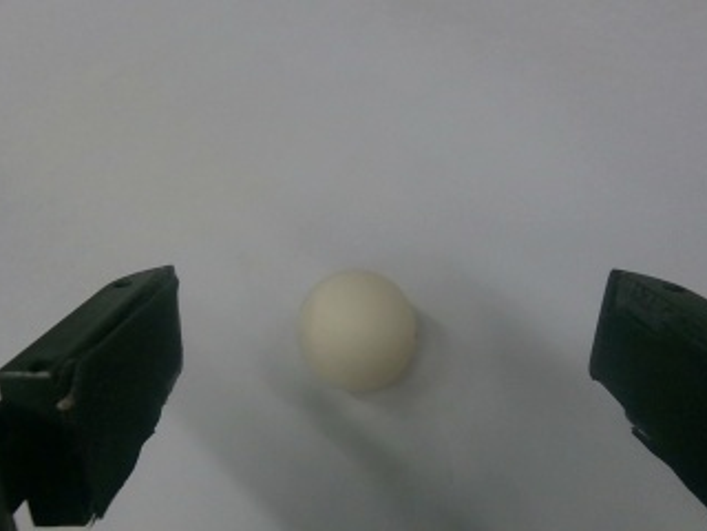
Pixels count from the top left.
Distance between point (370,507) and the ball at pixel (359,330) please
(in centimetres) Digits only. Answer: 5.7
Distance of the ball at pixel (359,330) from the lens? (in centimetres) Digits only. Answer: 15.0
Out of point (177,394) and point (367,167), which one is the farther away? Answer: point (367,167)
